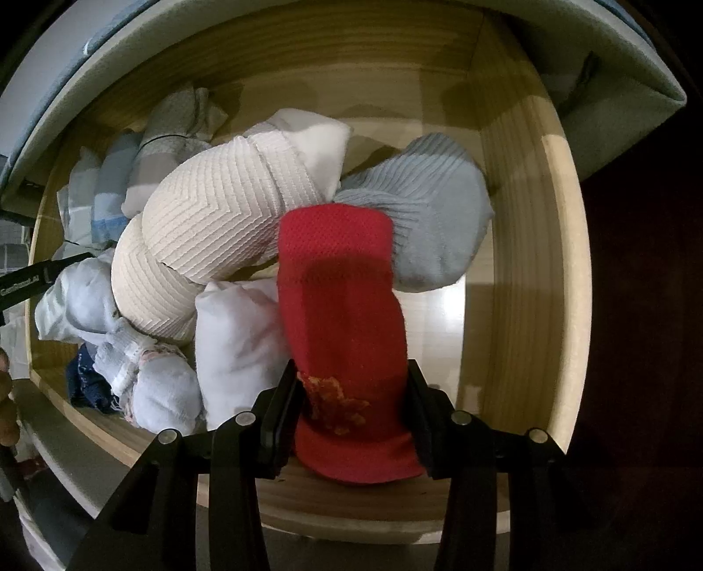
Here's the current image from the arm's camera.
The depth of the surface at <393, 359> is 9 cm.
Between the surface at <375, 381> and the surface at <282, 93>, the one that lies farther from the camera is the surface at <282, 93>.
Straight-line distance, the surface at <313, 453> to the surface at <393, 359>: 5 cm.
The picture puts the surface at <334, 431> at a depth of 9 cm.
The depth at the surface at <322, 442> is 10 cm.
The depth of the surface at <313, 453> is 10 cm.
